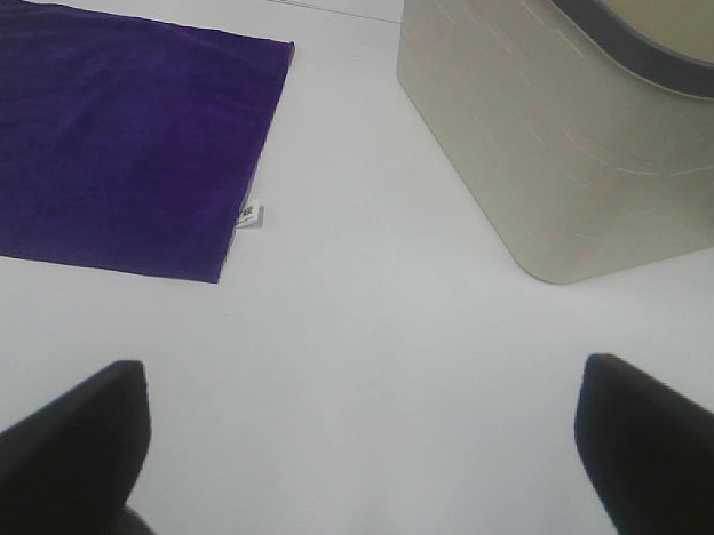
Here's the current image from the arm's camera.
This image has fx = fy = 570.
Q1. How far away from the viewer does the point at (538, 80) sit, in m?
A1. approximately 0.351 m

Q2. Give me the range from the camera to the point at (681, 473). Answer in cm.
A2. approximately 8.7 cm

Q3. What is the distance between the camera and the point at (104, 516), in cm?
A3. approximately 10.4 cm

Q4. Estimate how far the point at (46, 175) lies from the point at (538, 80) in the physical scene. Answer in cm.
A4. approximately 35.7 cm

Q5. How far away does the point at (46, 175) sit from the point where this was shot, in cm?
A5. approximately 43.3 cm

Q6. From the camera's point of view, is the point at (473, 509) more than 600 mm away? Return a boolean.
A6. false

